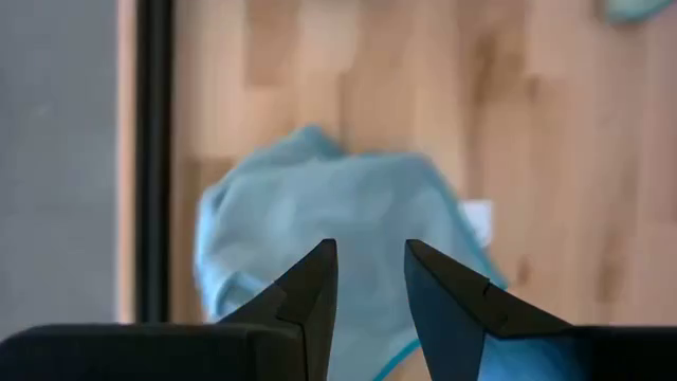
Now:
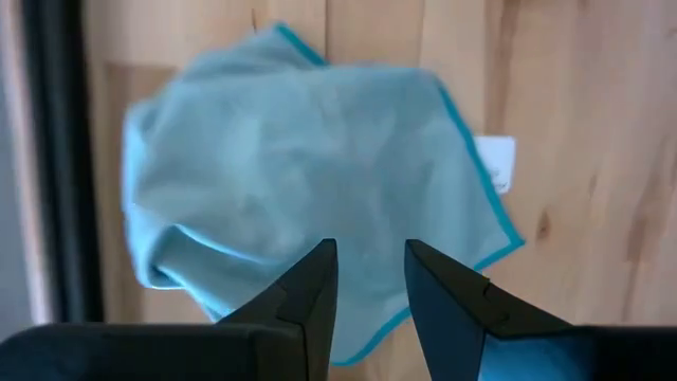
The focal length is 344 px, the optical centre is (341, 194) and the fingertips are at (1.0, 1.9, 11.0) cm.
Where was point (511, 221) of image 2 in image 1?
[494, 267]
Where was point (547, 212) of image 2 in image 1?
[526, 260]
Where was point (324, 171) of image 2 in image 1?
[343, 233]
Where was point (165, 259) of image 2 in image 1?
[227, 300]
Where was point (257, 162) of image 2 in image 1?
[293, 229]
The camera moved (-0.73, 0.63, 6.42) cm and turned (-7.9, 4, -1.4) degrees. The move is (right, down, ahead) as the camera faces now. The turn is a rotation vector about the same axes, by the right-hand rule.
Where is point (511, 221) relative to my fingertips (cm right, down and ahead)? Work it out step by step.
In image 1: (494, 267)
Lens distortion: small
Corrected for the turn = (494, 267) rotated by (7.9, -4, 1.4) degrees = (462, 220)
Shift in x = 462 − 511 = -49 px
Pixels from centre = 462 − 341 = 121 px
Depth = (focal length × move right − pixels from centre × move ahead) / shift = (344 × (-0.73) − 121 × 6.42) / (-49) = (-251.12 − 776.82) / (-49) = -1027.94 / (-49) = 21.0 cm
Right of the camera = (x − centre x) × depth / focal length = (511 − 341) × 21.0 / 344 = 10.4 cm
Down from the camera = (y − centre y) × depth / focal length = (221 − 194) × 21.0 / 344 = 1.6 cm
From the fingertips = (right, down, depth) − fingertips = (10.4, 1.6, 21.0) − (1.0, 1.9, 11.0) = (9.4, -0.3, 10.0) cm
Between the fingers? no
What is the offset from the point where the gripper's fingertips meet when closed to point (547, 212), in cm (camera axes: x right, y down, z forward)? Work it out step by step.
In image 1: (526, 260)
Lens distortion: small
Corrected for the turn = (526, 260) rotated by (7.9, -4, 1.4) degrees = (492, 214)
Shift in x = 492 − 547 = -55 px
Pixels from centre = 492 − 341 = 151 px
Depth = (focal length × move right − pixels from centre × move ahead) / shift = (344 × (-0.73) − 151 × 6.42) / (-55) = (-251.12 − 969.42) / (-55) = -1220.54 / (-55) = 22.2 cm
Right of the camera = (x − centre x) × depth / focal length = (547 − 341) × 22.2 / 344 = 13.3 cm
Down from the camera = (y − centre y) × depth / focal length = (212 − 194) × 22.2 / 344 = 1.2 cm
From the fingertips = (right, down, depth) − fingertips = (13.3, 1.2, 22.2) − (1.0, 1.9, 11.0) = (12.3, -0.7, 11.2) cm
Between the fingers? no
